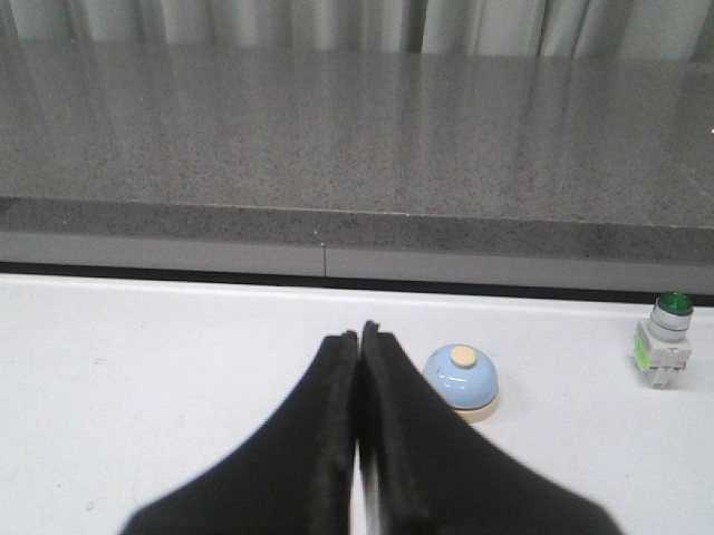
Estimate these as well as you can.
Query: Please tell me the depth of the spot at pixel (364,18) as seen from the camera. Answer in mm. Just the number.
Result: 1041
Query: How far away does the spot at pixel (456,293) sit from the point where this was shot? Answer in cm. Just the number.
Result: 57.7
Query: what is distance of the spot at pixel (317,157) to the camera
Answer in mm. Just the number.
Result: 616
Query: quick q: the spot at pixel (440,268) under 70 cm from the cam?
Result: yep
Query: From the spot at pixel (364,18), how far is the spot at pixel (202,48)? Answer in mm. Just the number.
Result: 313
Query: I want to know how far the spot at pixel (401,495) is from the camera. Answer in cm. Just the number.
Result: 6.5
